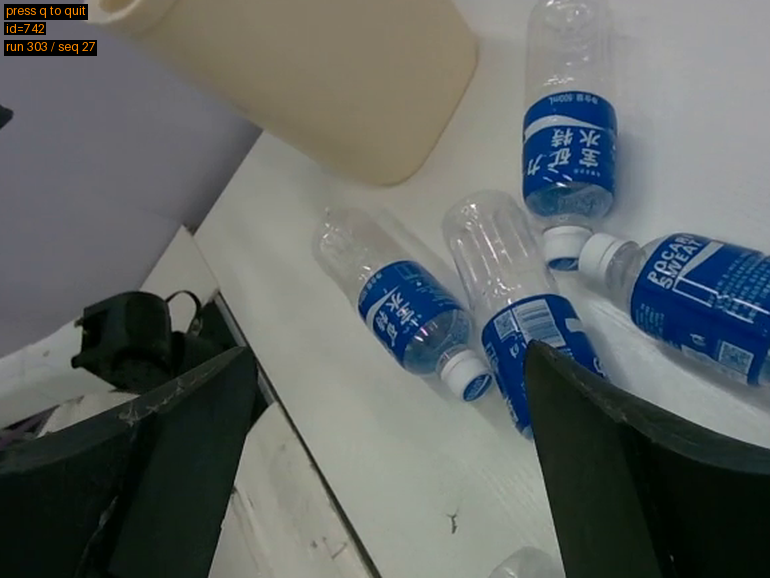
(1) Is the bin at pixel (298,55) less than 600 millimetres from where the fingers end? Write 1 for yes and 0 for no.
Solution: 1
